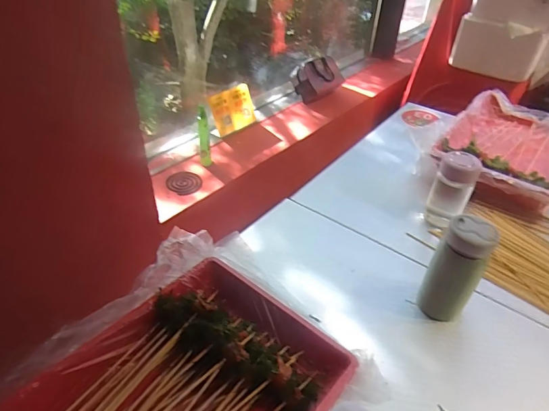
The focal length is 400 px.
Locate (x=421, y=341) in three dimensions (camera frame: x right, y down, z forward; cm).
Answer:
(21.2, 19.6, 57.1)

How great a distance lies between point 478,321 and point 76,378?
0.542 meters

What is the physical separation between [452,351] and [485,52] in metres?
1.322

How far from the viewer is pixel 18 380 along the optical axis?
41.4cm

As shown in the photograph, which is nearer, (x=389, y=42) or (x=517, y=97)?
(x=517, y=97)

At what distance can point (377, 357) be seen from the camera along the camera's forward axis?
553mm

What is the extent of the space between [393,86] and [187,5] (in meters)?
1.289

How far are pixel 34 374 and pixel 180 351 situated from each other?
15.2cm

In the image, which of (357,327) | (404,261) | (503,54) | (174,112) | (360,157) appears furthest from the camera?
(174,112)

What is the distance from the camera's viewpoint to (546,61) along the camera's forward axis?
5.268 ft

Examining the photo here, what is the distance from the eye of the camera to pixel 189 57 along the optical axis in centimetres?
244.4

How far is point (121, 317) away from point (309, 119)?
3.993ft

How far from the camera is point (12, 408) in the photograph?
404mm

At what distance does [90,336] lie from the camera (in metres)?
0.470

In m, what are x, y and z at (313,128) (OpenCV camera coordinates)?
(0.148, -0.294, 1.506)

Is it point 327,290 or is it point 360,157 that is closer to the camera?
point 327,290

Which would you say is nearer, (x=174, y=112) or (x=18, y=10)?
(x=18, y=10)

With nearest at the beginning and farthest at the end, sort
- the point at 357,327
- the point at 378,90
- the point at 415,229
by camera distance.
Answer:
the point at 357,327
the point at 415,229
the point at 378,90

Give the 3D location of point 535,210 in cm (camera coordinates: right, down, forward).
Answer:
(51.2, 1.0, 77.6)

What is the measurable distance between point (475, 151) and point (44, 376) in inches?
31.71

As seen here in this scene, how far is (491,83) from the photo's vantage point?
154.2 cm

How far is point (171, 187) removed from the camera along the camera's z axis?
1.207 metres

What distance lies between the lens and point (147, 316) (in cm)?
50.5
